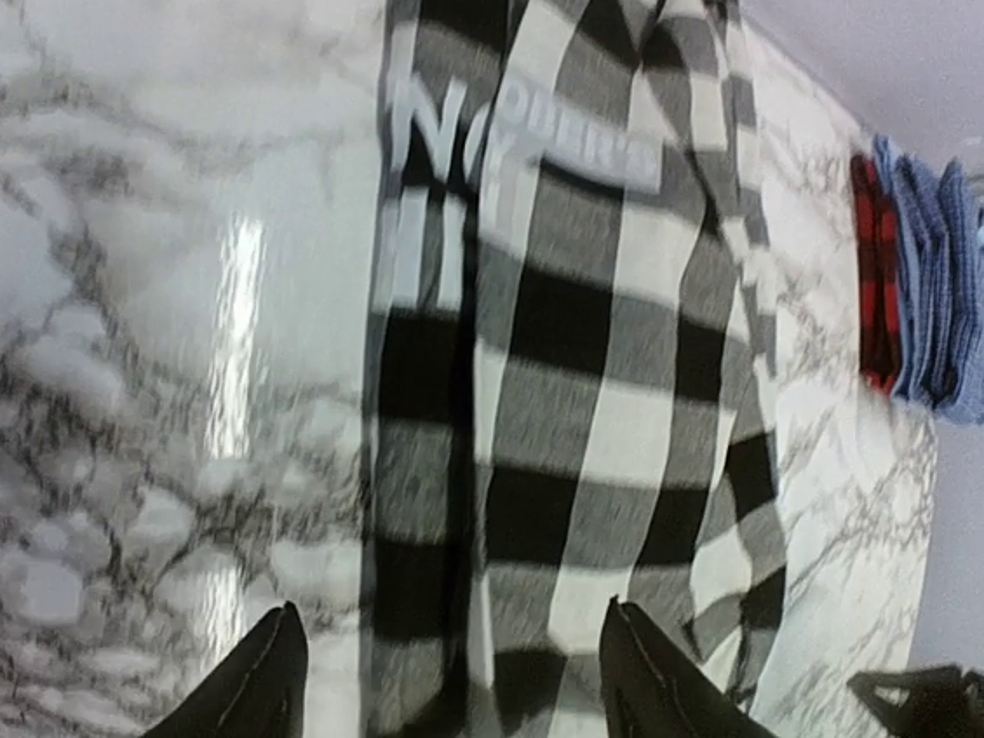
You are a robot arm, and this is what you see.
Distance from the fingertips to the checked cloth at (570,394): 12.3 cm.
